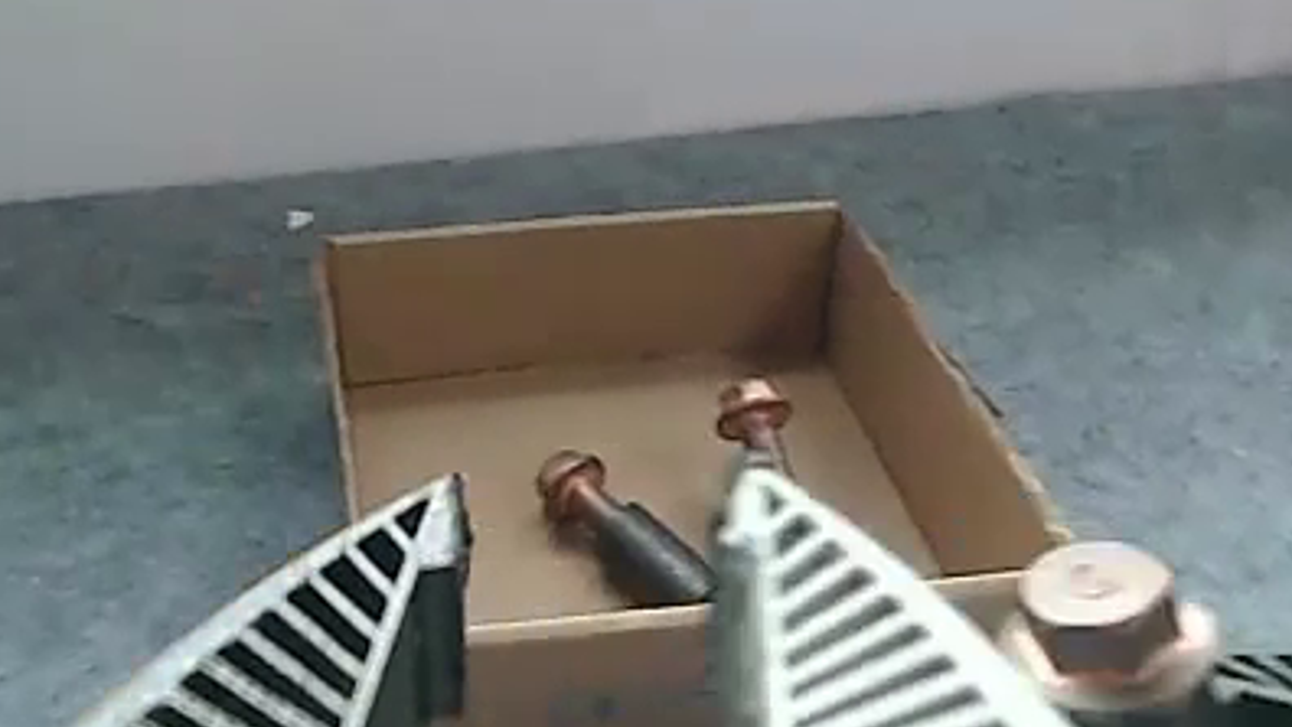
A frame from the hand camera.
### In the frame, is the box near [494, 347] to the right or to the left of the bare bolt near [1094, 598]?
Left.

### If a person carried the bare bolt near [1094, 598] to the box near [494, 347], would they be moving it farther from the camera or closer to the camera?
Farther.

### To be placed on the bare bolt near [1094, 598], does the box near [494, 347] have to go down or up in the frame?
Down.

### Would a 3.1cm gap between the fingers be too small for the bare bolt near [1094, 598]?
No.

